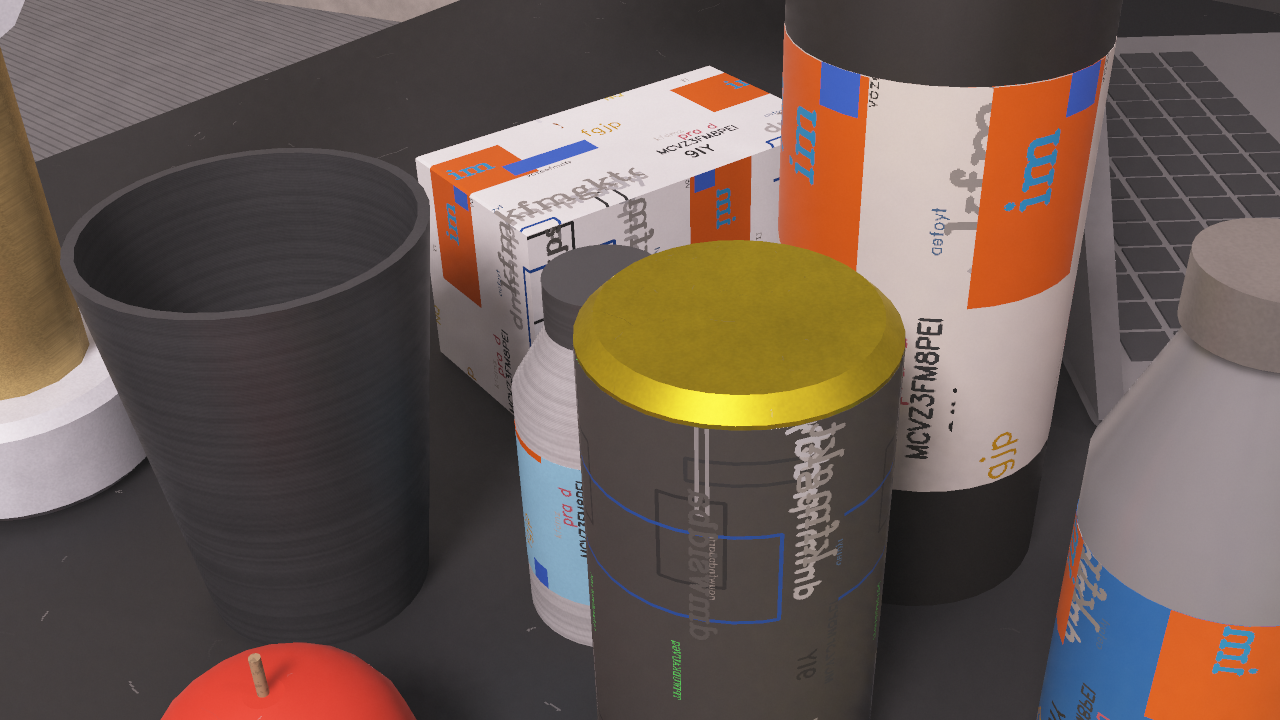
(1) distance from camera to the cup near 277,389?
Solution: approximately 30.9 cm
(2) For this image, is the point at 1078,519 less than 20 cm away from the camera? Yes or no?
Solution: no
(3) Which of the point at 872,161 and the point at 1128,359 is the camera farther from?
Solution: the point at 1128,359
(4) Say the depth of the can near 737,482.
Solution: approximately 25.3 cm
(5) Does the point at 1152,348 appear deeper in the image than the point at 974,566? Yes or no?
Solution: yes
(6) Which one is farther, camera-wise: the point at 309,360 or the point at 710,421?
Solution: the point at 309,360
